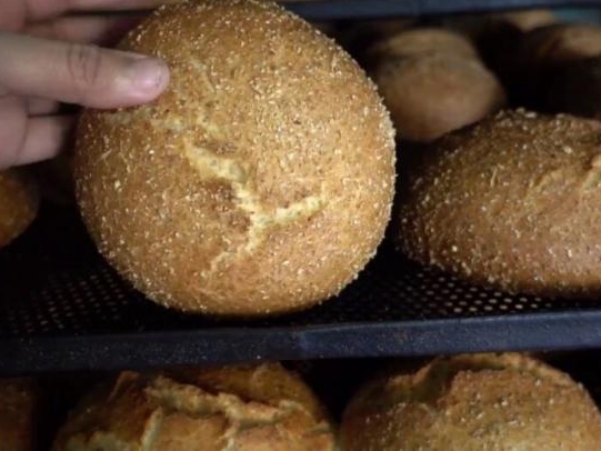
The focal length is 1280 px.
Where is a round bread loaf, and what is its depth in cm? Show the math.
Position in the image: (240, 163)
Endpoints: (169, 306), (309, 26)
Span in pixels = √((309 - 169)² + (306 - 26)²) = 313 px
Real span ≈ 13.7 cm
Distance = focal length · real span / span in pixels = 1280 · 13.7 / 313 = 56.0 cm
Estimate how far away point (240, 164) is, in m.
0.550
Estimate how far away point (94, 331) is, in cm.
57.1
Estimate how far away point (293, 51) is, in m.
0.565
